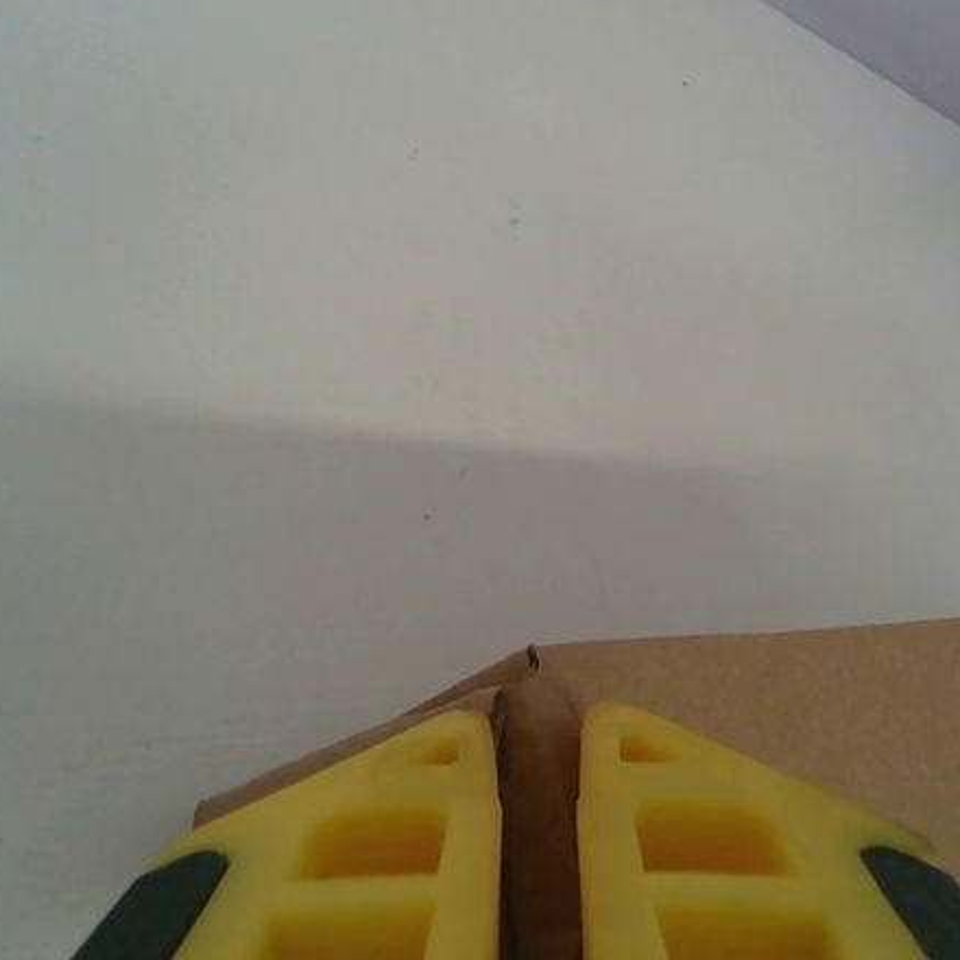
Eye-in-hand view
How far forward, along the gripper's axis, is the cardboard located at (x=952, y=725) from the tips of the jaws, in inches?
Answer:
1.5 inches
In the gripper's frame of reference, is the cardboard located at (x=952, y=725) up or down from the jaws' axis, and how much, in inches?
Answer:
down 1.3 inches
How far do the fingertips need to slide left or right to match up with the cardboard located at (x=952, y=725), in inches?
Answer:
right 2.6 inches
